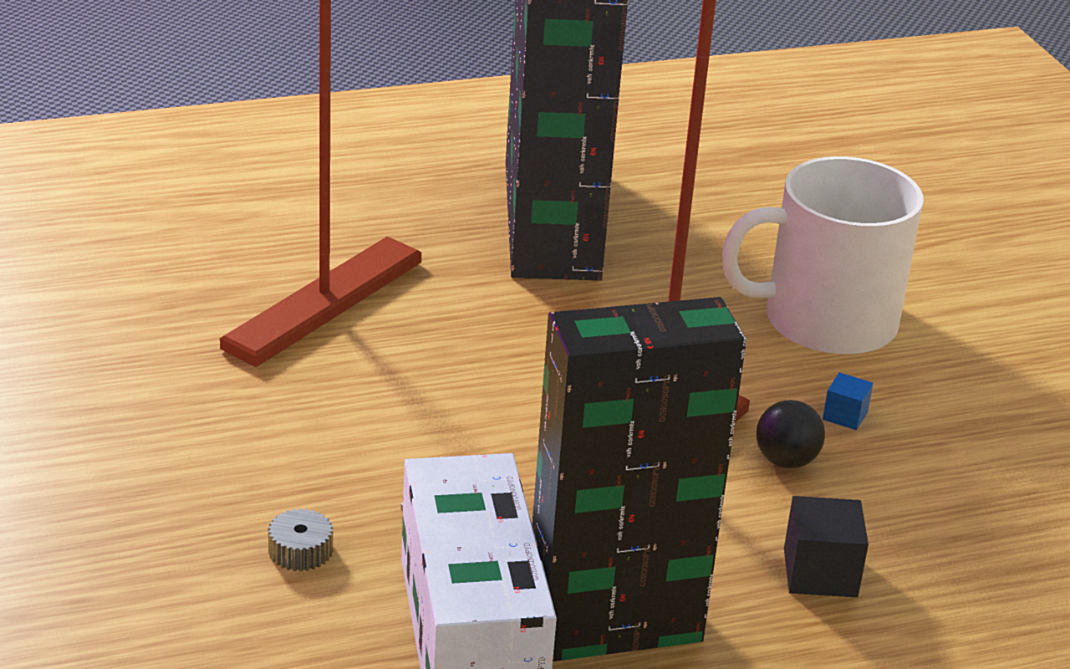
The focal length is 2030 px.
Straight-line distance, the spot at pixel column 159, row 303 to the cube at column 848, row 400: 0.4 meters.
The ball at column 790, row 434 appears at a camera distance of 1.2 meters.
The distance from the camera to the gear at column 300, row 539 is 1.1 meters.
The z-distance from the camera to the cube at column 848, row 400 is 1.2 meters.
